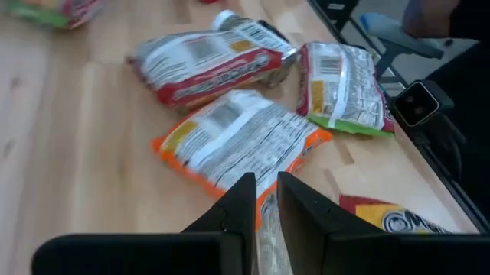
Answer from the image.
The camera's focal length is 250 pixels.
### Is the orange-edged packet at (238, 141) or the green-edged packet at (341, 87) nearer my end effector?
orange-edged packet

